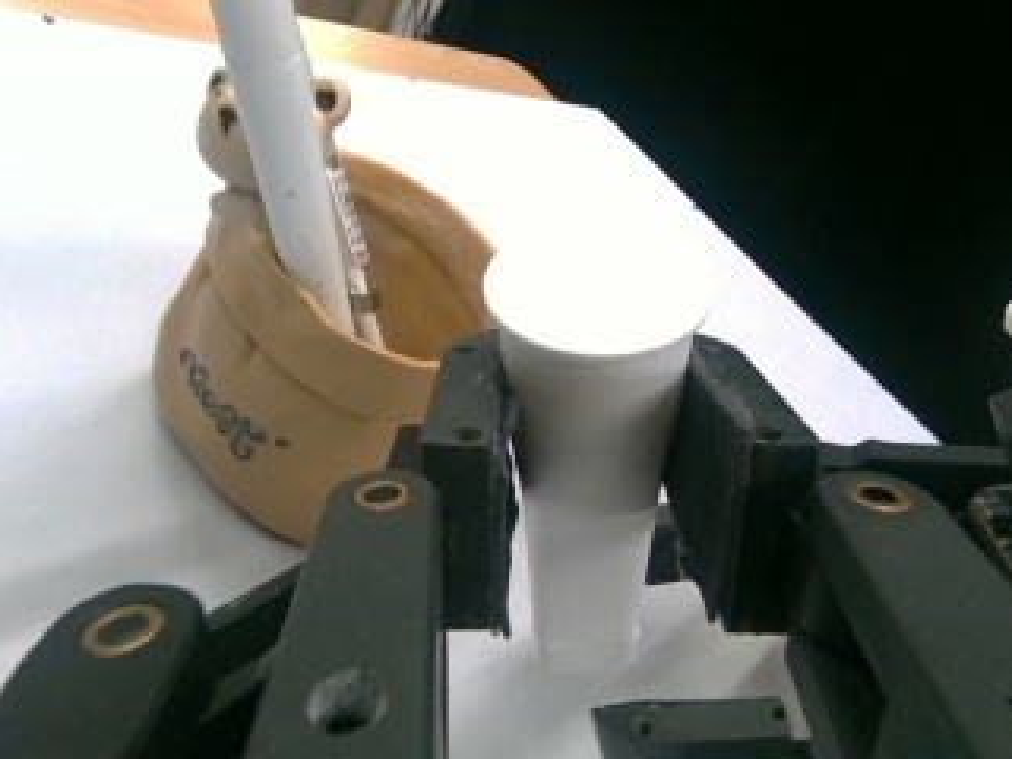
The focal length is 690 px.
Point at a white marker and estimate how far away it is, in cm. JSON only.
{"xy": [260, 86], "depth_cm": 11.7}
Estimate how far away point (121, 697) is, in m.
0.05
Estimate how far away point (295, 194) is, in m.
0.13
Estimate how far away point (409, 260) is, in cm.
20.2
